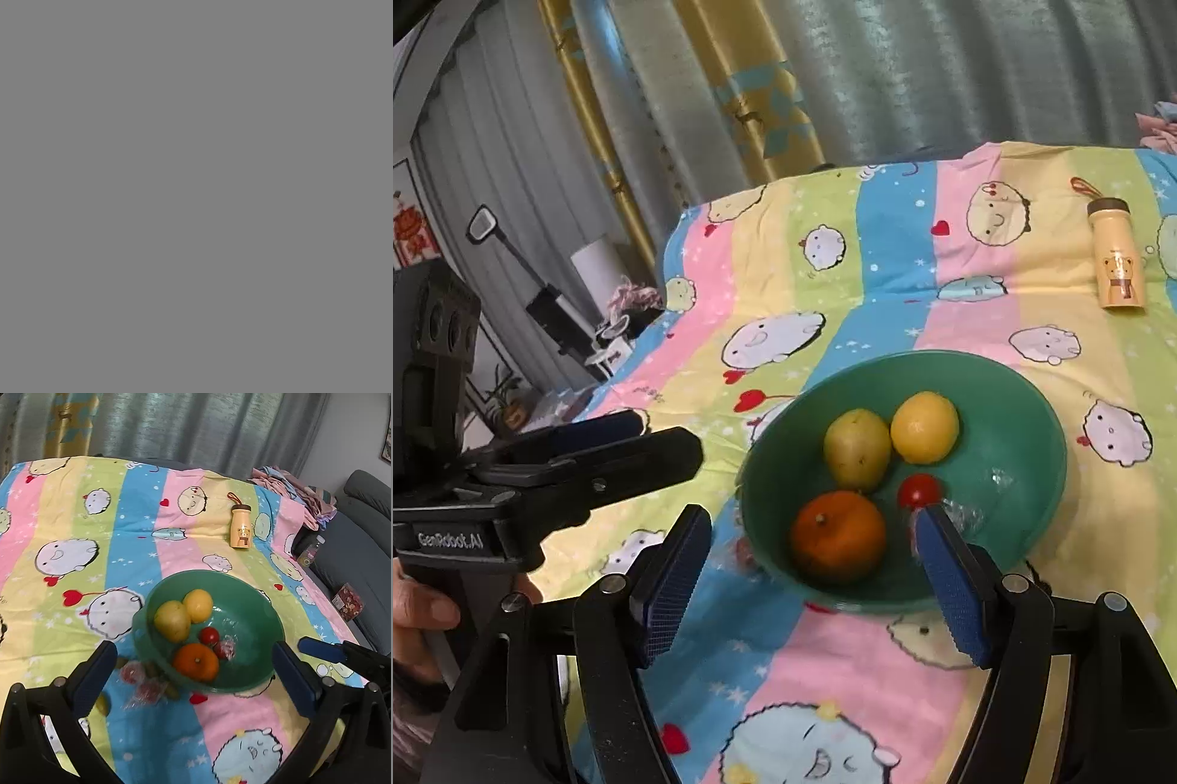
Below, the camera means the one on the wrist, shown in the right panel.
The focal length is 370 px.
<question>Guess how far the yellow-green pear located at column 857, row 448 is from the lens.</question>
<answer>The depth of the yellow-green pear located at column 857, row 448 is 0.269 meters.</answer>
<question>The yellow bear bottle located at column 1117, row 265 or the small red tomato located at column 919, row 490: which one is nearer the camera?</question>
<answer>The nearer to the camera, of the yellow bear bottle located at column 1117, row 265 and the small red tomato located at column 919, row 490, is the small red tomato.</answer>
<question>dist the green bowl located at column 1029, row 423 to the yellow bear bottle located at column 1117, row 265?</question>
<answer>The green bowl located at column 1029, row 423 and the yellow bear bottle located at column 1117, row 265 are 0.290 meters apart.</answer>
